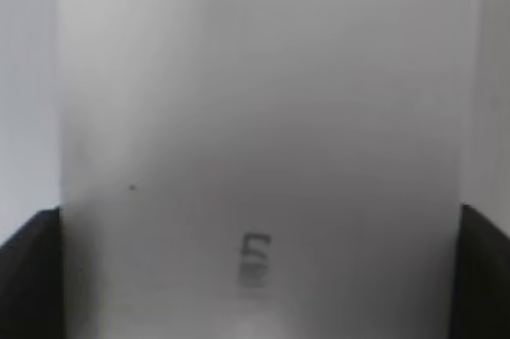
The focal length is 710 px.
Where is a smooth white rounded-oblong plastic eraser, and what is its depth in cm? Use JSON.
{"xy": [270, 9], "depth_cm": 10.0}
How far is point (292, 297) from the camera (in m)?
0.106
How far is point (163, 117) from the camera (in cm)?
10.3
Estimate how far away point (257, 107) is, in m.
0.102
